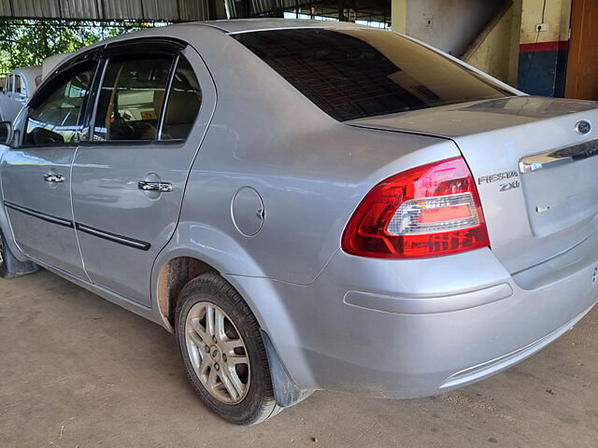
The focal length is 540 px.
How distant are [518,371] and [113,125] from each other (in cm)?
233

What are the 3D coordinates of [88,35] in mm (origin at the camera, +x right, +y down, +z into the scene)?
(-8129, -7300, 20906)

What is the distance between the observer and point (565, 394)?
2410 millimetres

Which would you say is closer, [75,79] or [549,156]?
[549,156]

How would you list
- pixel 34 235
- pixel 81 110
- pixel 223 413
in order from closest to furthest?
pixel 223 413
pixel 81 110
pixel 34 235

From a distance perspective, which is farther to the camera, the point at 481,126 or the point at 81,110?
the point at 81,110

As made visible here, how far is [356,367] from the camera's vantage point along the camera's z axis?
176 centimetres

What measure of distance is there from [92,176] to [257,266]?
4.05 ft

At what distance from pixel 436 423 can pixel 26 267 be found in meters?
3.30

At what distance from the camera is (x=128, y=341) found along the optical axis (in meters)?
3.15

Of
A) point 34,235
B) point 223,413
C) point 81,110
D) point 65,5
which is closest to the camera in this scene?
point 223,413

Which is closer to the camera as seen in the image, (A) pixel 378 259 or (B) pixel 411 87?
(A) pixel 378 259

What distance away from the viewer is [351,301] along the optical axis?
65.9 inches

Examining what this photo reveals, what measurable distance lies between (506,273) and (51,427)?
2.02 metres

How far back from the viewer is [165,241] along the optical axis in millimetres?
2314

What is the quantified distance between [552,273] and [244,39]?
5.07 feet

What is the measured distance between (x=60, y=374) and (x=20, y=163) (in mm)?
1402

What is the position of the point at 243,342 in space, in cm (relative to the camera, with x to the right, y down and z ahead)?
(-22, 46, 211)

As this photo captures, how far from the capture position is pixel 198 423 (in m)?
2.37

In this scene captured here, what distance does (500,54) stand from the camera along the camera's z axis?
35.3 ft

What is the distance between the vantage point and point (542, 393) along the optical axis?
2430 mm

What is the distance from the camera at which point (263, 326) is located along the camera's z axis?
1.96m

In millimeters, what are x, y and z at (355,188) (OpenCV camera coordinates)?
(172, -110, 1653)
